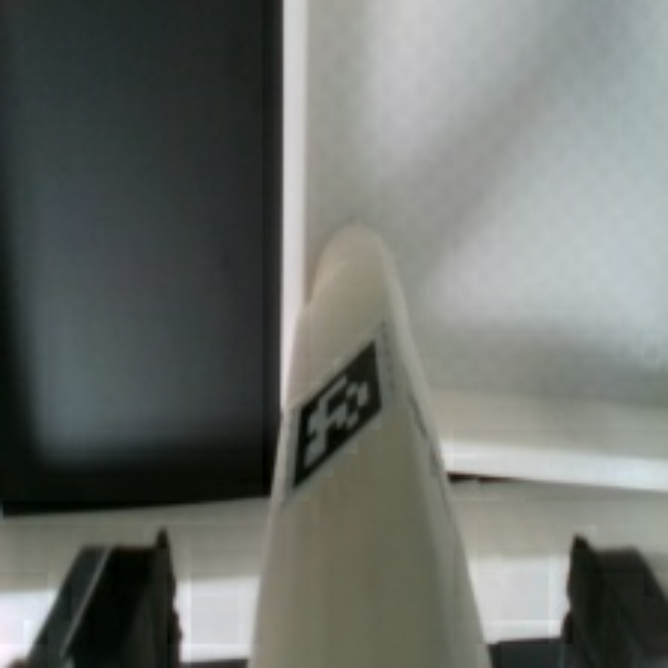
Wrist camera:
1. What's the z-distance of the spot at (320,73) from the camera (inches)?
6.5 inches.
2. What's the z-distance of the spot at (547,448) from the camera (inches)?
6.6 inches.
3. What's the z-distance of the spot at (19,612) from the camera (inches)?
6.9 inches.
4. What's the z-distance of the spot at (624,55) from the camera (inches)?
6.4 inches.
